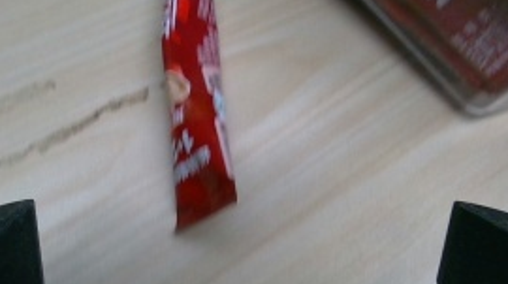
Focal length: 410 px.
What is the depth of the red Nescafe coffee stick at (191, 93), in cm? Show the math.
Real size ≈ 1.8 cm
Endpoints: (170, 95), (220, 91)
Size in the image = √((220 - 170)² + (95 - 91)²) = 50 px
Distance from the camera = focal length · real size / size in the image = 410 · 1.8 / 50 = 14.8 cm
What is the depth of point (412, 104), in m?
0.16
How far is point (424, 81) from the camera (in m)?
0.16
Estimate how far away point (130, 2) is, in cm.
18.1
